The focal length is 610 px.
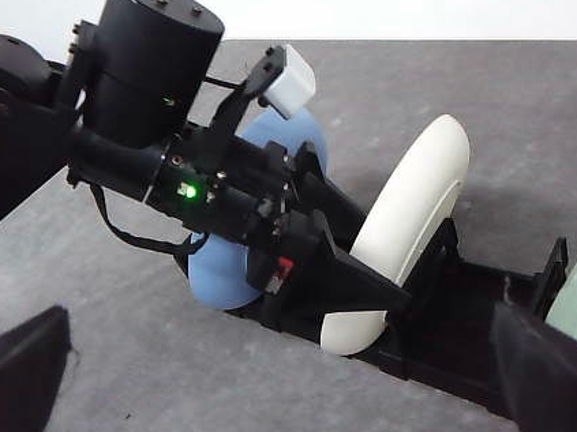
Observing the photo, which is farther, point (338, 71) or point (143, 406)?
point (338, 71)

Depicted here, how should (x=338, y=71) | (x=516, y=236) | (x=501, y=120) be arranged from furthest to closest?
(x=338, y=71) → (x=501, y=120) → (x=516, y=236)

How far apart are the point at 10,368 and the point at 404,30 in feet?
2.809

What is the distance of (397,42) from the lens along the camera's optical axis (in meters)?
0.890

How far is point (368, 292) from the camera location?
1.242 ft

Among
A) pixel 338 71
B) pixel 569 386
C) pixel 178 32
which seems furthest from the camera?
pixel 338 71

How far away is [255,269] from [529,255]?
0.893 feet

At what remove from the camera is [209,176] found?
13.88 inches

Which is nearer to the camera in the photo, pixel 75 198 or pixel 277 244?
pixel 277 244

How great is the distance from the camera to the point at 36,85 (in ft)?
1.038

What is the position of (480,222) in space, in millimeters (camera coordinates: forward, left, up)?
(586, -181, -6)

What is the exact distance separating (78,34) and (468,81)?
0.557 metres

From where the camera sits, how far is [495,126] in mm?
676

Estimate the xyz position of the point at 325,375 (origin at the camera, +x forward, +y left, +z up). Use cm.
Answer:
(52.6, -3.1, -13.3)

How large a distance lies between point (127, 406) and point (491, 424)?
0.319 meters

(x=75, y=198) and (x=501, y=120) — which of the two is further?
(x=75, y=198)

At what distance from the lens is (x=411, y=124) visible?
0.734 m

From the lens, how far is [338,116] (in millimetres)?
803

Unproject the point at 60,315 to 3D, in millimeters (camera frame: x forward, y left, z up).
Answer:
(116, 42, -18)

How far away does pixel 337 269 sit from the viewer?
374 mm

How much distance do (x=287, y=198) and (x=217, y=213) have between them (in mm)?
43

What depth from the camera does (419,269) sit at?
1.586 ft

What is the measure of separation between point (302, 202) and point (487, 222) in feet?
0.798
